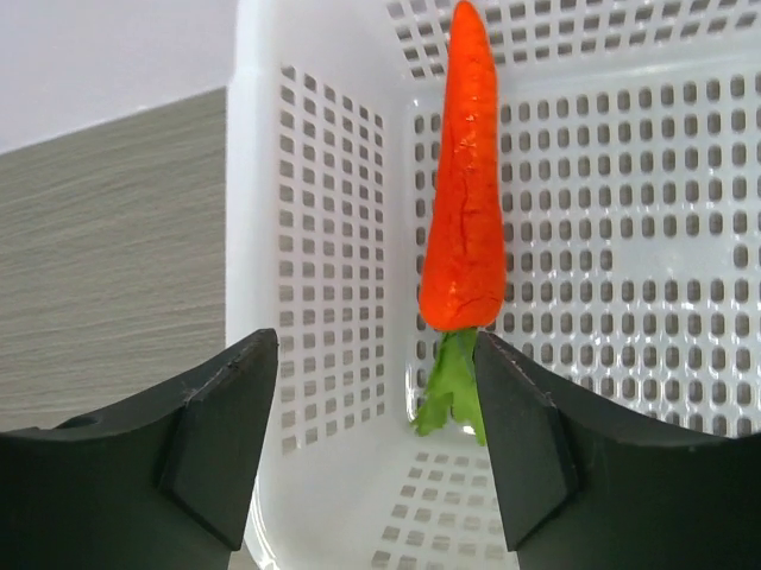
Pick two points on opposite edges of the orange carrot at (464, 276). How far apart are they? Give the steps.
True size ≈ 18.6 cm
Opposite edges: (447, 421), (491, 48)
Size in the image = √((491 − 447)² + (421 − 48)²) = 376 px
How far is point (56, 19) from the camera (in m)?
0.35
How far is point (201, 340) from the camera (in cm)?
30.8
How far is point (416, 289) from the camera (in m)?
0.26
